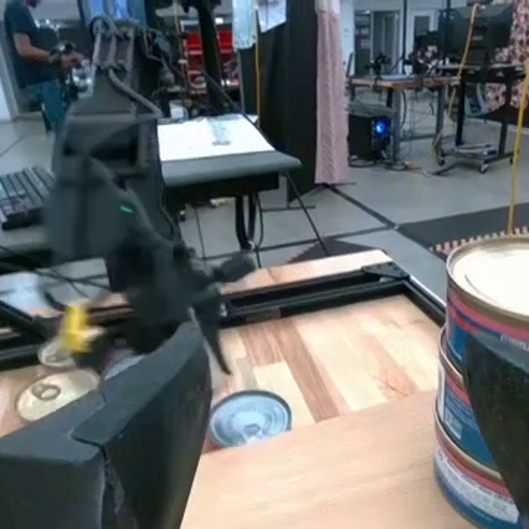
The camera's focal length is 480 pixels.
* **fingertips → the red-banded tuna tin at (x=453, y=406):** 12.8cm
